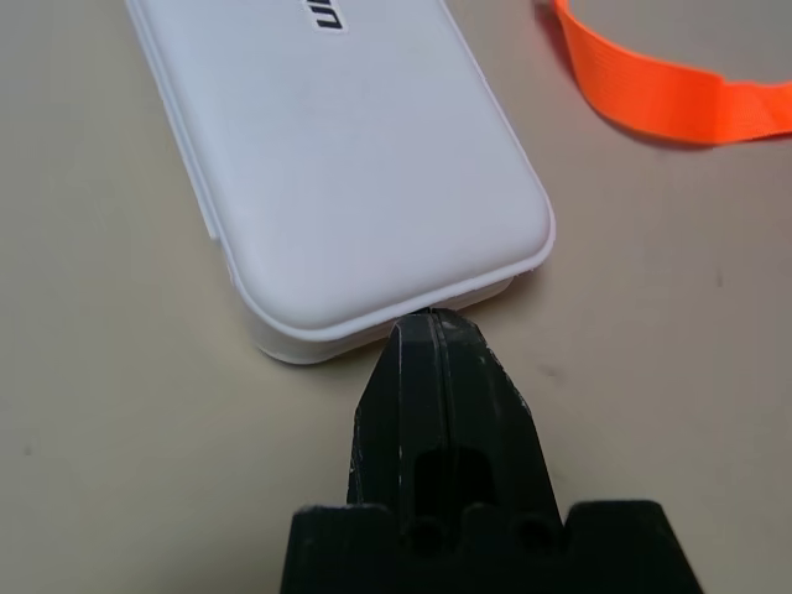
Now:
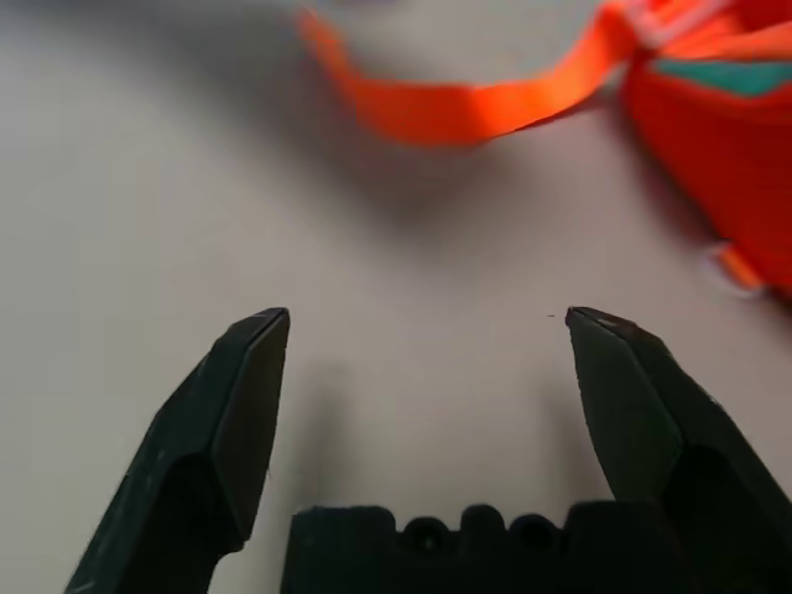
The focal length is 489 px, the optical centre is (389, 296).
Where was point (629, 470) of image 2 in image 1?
on the gripper
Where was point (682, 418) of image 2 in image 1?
on the gripper
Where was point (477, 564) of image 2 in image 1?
on the gripper
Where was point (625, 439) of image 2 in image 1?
on the gripper
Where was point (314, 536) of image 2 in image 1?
on the gripper
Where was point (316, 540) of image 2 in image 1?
on the gripper
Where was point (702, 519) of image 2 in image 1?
on the gripper
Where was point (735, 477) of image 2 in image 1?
on the gripper
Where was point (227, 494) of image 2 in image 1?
on the gripper
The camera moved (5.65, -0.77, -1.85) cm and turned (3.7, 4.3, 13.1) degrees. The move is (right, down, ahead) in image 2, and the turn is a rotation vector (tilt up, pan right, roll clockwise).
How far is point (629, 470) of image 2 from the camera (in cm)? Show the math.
Match in image 1: it moves with the camera, so can't triangulate
Depth ≈ 9.2 cm
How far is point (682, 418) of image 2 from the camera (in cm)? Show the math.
Match in image 1: it moves with the camera, so can't triangulate
Depth ≈ 7.8 cm
